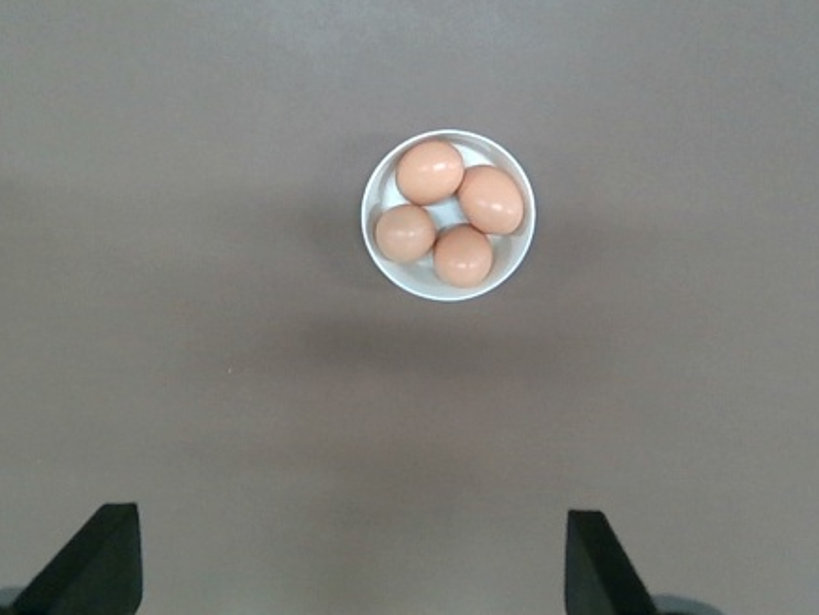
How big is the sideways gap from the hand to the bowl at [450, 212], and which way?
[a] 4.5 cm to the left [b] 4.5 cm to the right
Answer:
[b]
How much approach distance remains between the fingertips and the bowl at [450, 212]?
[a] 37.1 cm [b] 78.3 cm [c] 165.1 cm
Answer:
[a]
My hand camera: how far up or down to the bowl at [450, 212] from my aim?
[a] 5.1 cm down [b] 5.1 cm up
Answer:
[b]
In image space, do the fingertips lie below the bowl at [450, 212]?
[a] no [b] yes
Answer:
[b]
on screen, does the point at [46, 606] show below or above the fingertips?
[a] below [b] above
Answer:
[a]
